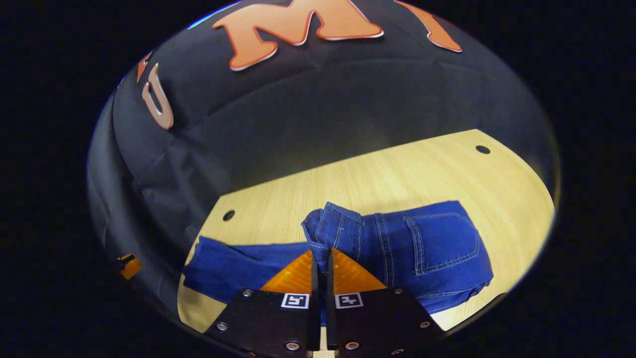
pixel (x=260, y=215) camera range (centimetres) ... 37.5
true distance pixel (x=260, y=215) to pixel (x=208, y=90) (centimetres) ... 38.5
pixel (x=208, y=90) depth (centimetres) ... 24.4
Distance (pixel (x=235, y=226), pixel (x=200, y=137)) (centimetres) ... 30.2
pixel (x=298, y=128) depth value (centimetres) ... 36.0
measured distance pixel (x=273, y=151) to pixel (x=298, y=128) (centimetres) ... 10.5
